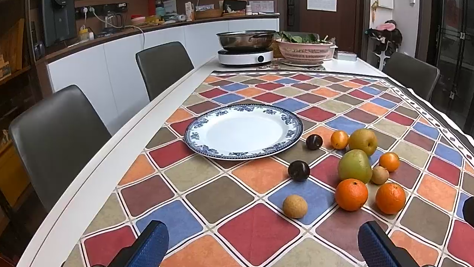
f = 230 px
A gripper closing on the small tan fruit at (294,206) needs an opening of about 2.8 cm.
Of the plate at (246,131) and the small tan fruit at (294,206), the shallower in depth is the small tan fruit.
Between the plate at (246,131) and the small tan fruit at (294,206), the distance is 21.7 cm.
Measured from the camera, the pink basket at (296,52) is 85.8 cm away.
